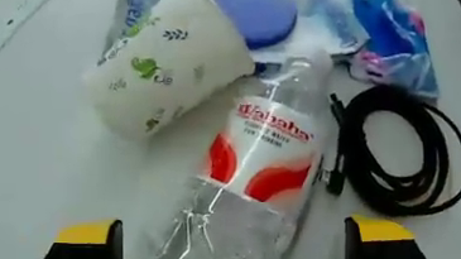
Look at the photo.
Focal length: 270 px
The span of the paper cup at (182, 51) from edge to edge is 0.055 metres.
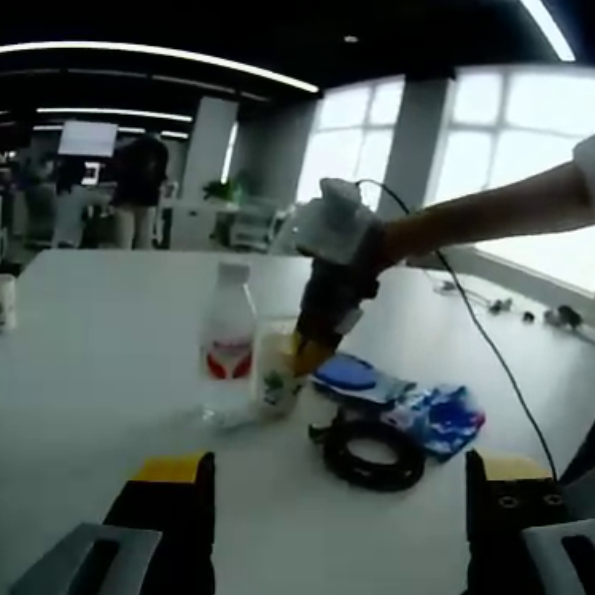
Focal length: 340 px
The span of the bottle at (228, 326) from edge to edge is 0.052 metres.
